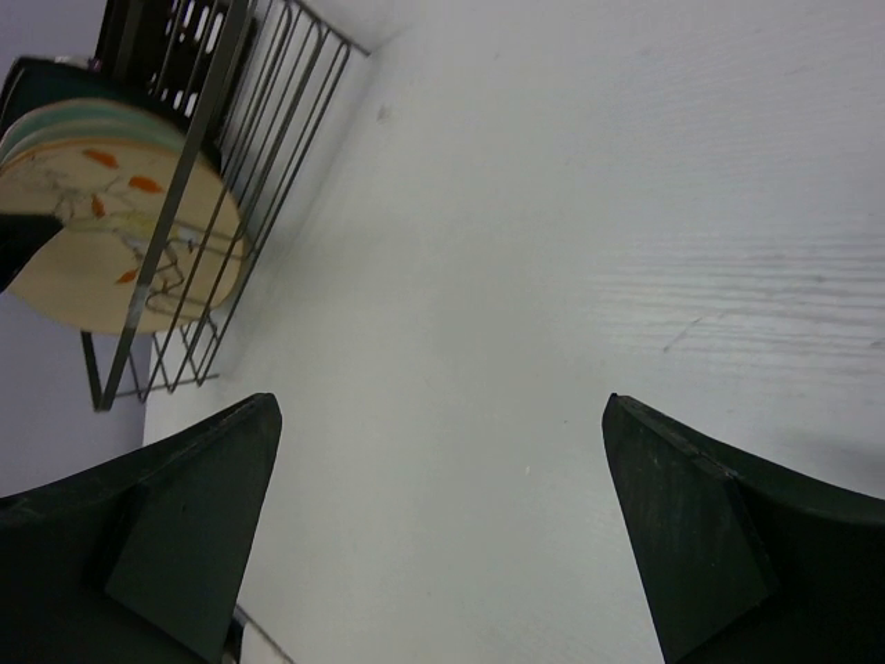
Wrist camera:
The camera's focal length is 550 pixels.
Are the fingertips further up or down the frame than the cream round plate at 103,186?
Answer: The fingertips are further down in the frame.
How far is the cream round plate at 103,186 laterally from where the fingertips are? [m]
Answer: From here, 0.279 m left.
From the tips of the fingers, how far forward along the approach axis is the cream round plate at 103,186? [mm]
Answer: I'd say 298 mm.
